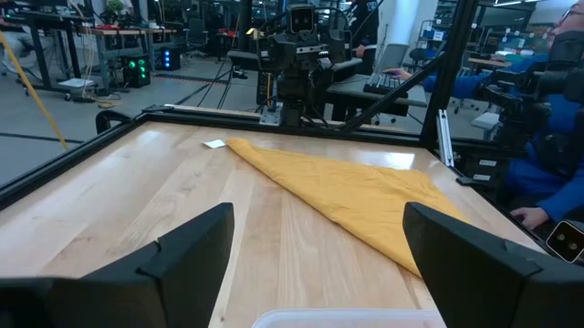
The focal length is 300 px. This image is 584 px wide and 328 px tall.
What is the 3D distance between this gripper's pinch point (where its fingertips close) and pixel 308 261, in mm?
248

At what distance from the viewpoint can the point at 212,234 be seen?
8.5 centimetres

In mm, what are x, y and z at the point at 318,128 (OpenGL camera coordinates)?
(64, 101, -774)

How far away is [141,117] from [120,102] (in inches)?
120.03

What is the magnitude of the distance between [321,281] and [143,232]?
8.67 inches

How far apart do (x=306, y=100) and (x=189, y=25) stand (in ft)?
14.15

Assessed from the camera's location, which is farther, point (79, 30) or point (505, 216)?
point (79, 30)

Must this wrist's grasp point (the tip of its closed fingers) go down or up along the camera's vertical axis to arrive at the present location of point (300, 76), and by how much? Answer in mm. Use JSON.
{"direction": "up", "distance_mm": 231}

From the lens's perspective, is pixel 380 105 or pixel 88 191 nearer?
pixel 88 191

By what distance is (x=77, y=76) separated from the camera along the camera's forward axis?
3743mm

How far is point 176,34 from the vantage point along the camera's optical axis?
430.1 centimetres

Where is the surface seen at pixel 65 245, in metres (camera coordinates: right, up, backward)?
(-0.254, -0.088, -0.324)

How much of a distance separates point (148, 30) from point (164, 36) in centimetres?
46.8

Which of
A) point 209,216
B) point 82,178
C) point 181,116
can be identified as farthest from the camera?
point 181,116

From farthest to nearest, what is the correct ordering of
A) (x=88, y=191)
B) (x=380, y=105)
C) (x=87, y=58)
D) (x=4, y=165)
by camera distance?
(x=87, y=58)
(x=4, y=165)
(x=380, y=105)
(x=88, y=191)

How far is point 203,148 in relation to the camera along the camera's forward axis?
2.019 ft

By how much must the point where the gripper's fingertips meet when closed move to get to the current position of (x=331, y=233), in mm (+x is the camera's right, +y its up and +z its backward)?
(40, -70, -283)

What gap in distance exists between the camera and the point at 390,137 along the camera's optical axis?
77.6cm

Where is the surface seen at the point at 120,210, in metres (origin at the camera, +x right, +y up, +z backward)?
(-0.231, -0.059, -0.391)

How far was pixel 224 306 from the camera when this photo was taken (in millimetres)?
274

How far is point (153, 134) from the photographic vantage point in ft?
2.16

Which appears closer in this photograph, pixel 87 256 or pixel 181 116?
pixel 87 256

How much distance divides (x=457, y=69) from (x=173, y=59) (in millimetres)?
4422

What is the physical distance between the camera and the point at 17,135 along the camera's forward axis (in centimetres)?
242.9

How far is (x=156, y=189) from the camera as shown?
44.8 cm

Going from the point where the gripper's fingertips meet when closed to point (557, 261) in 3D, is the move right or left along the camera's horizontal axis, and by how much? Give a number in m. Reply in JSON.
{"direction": "right", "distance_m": 0.048}

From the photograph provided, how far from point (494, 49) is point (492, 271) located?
4.64 m
